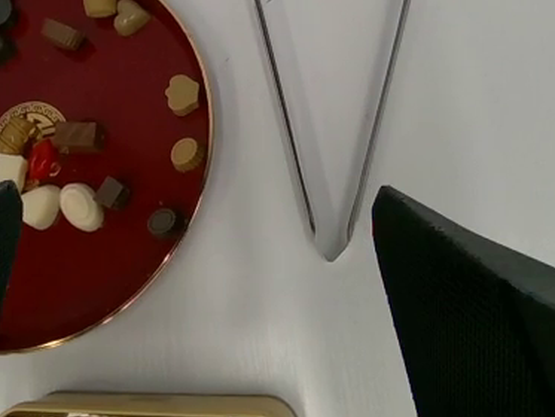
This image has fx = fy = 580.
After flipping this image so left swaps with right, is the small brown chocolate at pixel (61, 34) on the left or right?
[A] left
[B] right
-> B
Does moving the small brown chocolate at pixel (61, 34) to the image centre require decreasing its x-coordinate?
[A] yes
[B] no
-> B
